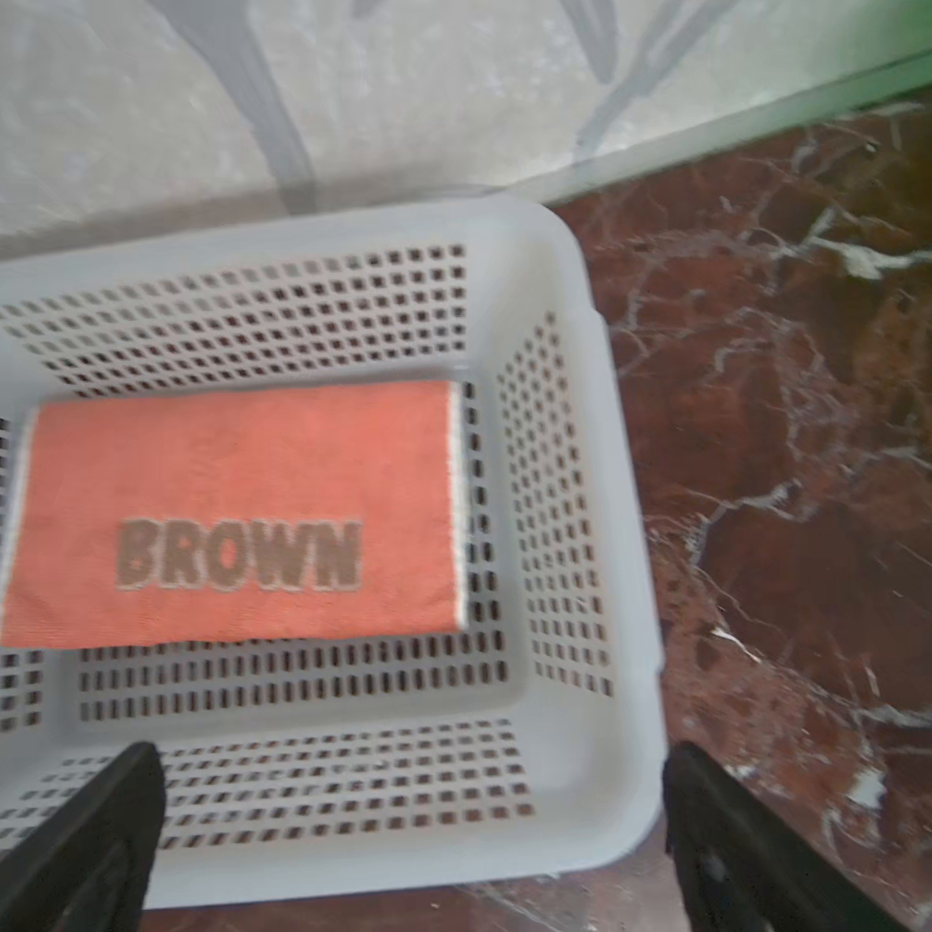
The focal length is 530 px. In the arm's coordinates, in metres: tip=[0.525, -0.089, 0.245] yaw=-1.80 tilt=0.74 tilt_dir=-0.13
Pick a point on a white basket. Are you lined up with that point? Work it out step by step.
White basket: pixel (372, 764)
Going straight down, the gripper lands at: (445, 676)
Gap right in the image ≈ -0.035 m
Gap up in the image ≈ -0.034 m
Image right, in the arm's axes = (cos(yaw), sin(yaw)) = (cos(-1.80), sin(-1.80)) = (-0.227, -0.974)
Image up, in the arm's axes = (-sin(yaw), cos(yaw)) = (0.974, -0.227)
Move = gap right · image right + gap up · image up = -0.035 · (-0.227, -0.974) + (-0.034) · (0.974, -0.227) = (-0.025, 0.042) m
Goal = tip + move = (0.525, -0.089) + (-0.025, 0.042) = (0.500, -0.047) m
Length of the move = √((-0.025)² + 0.042²) = 0.049 m
Lined up (within 0.02 m)? 0.049 ≥ 0.02, so no
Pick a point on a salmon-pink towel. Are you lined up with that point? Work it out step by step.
Salmon-pink towel: pixel (224, 514)
Going straight down, the gripper lands at: (445, 676)
Gap right in the image ≈ -0.128 m
Gap up in the image ≈ 0.086 m
Image right, in the arm's axes = (cos(yaw), sin(yaw)) = (cos(-1.80), sin(-1.80)) = (-0.227, -0.974)
Image up, in the arm's axes = (-sin(yaw), cos(yaw)) = (0.974, -0.227)
Move = gap right · image right + gap up · image up = -0.128 · (-0.227, -0.974) + 0.086 · (0.974, -0.227) = (0.113, 0.105) m
Goal = tip + move = (0.525, -0.089) + (0.113, 0.105) = (0.638, 0.016) m
Length of the move = √(0.113² + 0.105²) = 0.154 m
Lined up (within 0.02 m)? 0.154 ≥ 0.02, so no
